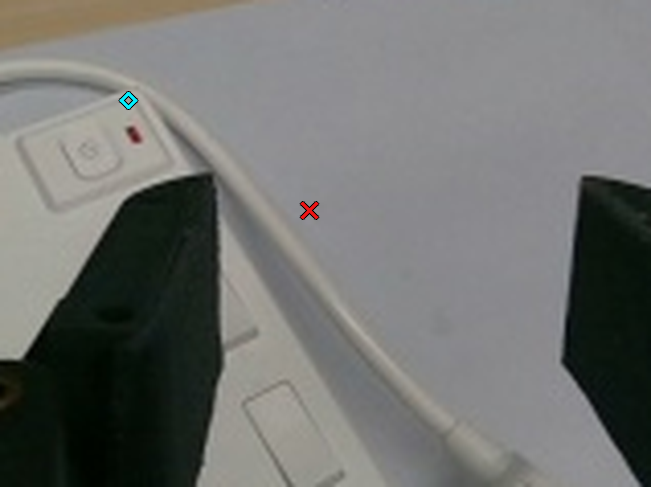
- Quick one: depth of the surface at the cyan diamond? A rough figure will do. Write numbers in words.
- twenty-seven centimetres
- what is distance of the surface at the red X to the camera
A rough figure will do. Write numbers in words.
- twenty-nine centimetres
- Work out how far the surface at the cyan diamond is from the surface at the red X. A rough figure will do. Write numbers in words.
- seven centimetres
